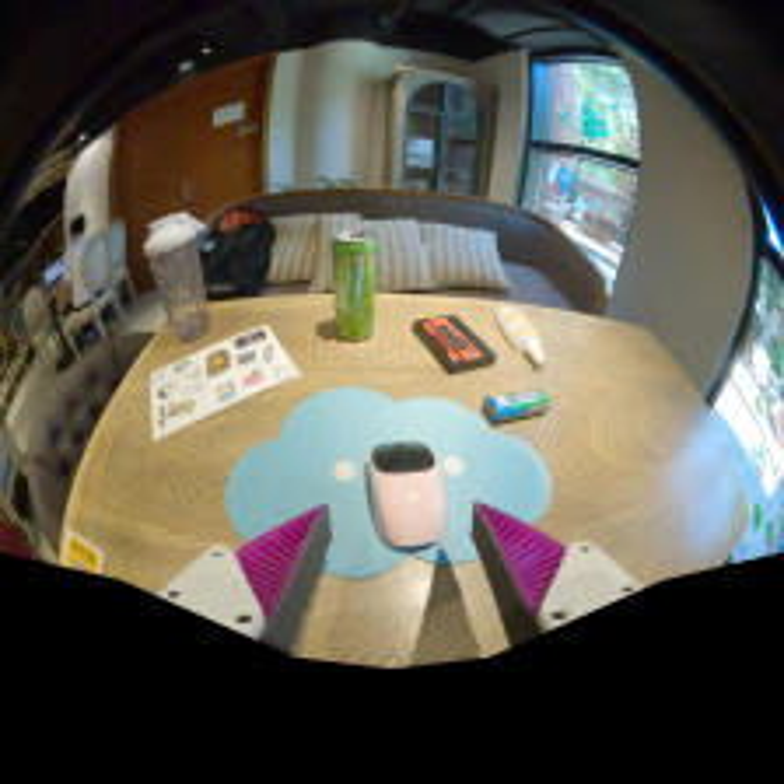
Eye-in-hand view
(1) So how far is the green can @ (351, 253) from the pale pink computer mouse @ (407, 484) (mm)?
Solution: 278mm
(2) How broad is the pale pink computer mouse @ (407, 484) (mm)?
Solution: 57mm
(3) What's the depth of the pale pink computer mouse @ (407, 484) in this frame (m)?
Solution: 0.242m
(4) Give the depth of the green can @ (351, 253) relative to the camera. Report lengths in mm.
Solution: 353mm
